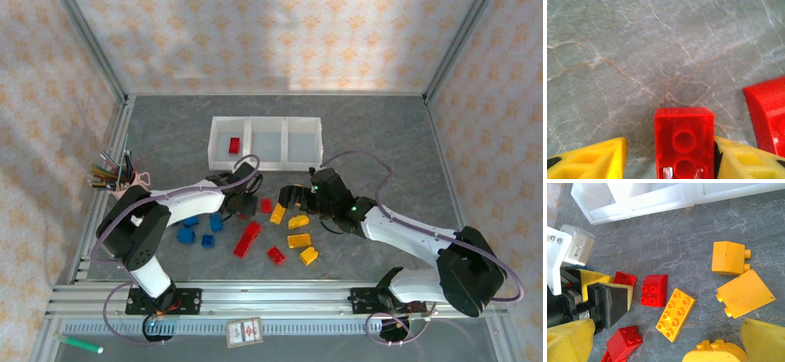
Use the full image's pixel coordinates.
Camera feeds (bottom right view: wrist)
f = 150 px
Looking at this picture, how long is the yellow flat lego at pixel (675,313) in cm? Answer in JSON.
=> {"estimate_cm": 6.2}
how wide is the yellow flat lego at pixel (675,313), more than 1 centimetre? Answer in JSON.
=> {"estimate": true}
